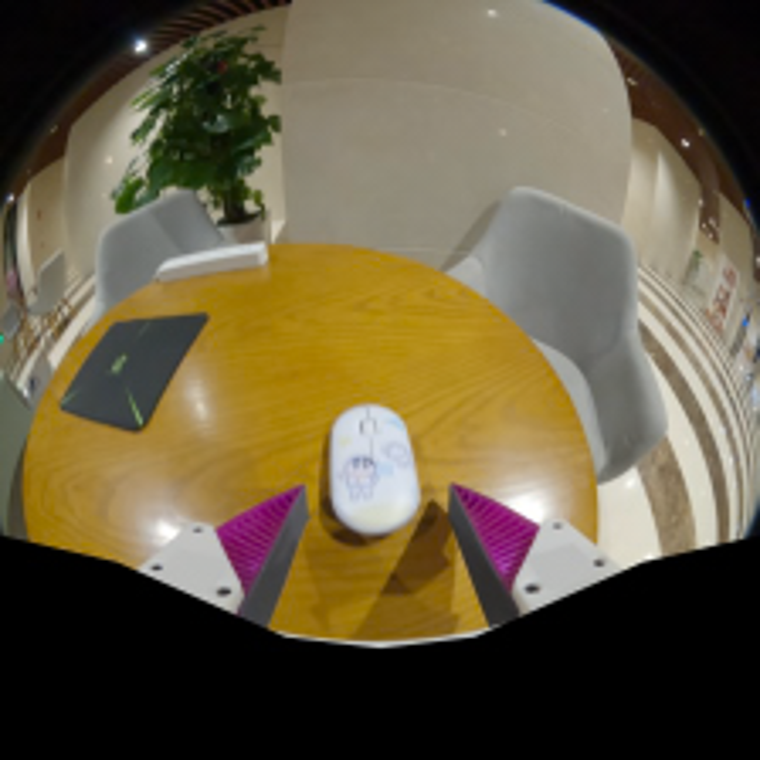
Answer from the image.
How far should the jaws open to grab the small white mouse? A rough figure will do. Write numbers in words.
Answer: six centimetres
